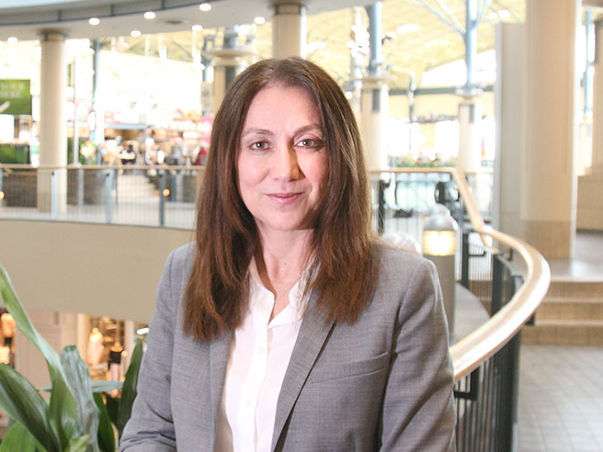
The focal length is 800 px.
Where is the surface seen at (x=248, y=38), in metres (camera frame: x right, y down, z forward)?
(-1.42, -4.92, 20.75)

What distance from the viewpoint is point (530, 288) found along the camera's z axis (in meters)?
4.36

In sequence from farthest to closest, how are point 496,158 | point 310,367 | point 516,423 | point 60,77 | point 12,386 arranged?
point 60,77 → point 496,158 → point 516,423 → point 12,386 → point 310,367

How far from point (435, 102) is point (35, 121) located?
1115 inches

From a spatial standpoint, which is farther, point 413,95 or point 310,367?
point 413,95

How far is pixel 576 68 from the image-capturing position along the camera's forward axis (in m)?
11.0

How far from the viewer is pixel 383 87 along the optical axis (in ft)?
94.8

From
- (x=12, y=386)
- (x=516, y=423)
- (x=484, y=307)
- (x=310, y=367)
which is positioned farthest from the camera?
(x=484, y=307)

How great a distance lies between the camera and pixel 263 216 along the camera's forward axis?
1353 mm

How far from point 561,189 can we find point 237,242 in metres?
10.5

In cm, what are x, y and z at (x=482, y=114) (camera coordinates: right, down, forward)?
(903, -573, 4226)

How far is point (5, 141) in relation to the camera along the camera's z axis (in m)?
22.3

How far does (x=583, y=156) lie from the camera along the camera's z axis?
3255 cm

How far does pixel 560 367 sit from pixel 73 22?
13.7 metres

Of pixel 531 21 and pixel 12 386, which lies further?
pixel 531 21

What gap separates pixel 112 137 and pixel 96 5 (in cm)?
1624

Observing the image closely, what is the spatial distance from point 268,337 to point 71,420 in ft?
4.20

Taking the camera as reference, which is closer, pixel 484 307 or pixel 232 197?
pixel 232 197

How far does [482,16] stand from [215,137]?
40910 millimetres

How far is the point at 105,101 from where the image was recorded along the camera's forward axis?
33.7 meters

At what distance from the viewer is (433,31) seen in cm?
4698

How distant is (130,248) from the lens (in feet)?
41.3

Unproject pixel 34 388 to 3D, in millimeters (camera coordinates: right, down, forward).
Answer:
(-785, 477, 2272)
